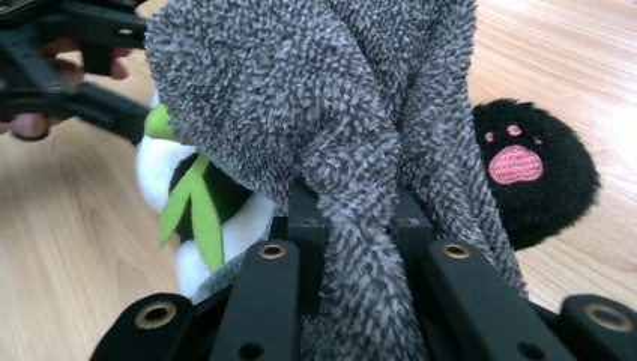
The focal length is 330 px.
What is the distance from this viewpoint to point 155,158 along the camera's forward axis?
0.582ft

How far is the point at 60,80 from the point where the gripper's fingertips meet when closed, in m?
0.160

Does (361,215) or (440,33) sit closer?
(361,215)

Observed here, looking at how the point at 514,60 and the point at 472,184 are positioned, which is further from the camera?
the point at 514,60

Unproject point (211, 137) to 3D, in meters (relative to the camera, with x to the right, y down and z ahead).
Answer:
(-0.032, -0.013, 0.097)

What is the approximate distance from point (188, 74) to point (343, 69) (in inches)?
1.76

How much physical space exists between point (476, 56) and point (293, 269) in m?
0.282

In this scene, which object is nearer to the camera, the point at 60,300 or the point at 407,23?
the point at 407,23

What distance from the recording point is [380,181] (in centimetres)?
8.2

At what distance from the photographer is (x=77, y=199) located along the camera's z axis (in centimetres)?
27.4

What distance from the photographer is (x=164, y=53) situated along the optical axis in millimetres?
93

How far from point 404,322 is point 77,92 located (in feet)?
0.620

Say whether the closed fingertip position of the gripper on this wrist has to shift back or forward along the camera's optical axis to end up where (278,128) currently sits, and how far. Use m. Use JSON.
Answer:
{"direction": "back", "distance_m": 0.023}

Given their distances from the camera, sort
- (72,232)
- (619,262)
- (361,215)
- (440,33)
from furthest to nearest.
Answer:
(72,232) → (619,262) → (440,33) → (361,215)

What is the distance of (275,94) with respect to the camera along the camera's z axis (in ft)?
0.290

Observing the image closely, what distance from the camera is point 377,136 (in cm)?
8.5

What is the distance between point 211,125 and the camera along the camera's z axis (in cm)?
9.6

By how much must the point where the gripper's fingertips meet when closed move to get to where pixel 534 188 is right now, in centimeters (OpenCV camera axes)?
(6.8, -0.3, 0.4)

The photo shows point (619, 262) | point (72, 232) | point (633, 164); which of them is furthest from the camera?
point (72, 232)

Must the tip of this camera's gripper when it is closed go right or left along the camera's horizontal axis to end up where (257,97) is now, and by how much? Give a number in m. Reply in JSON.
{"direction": "left", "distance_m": 0.025}

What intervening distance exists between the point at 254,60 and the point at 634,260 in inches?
8.83

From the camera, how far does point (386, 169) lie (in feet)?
0.274

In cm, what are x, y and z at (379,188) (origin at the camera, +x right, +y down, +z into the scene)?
(1.5, 0.2, 8.1)

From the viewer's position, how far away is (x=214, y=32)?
0.092 m

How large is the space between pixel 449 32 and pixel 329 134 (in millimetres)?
49

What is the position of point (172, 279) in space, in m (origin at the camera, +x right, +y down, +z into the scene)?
(-0.099, 0.067, 0.220)

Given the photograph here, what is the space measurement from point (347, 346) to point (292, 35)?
7.9 centimetres
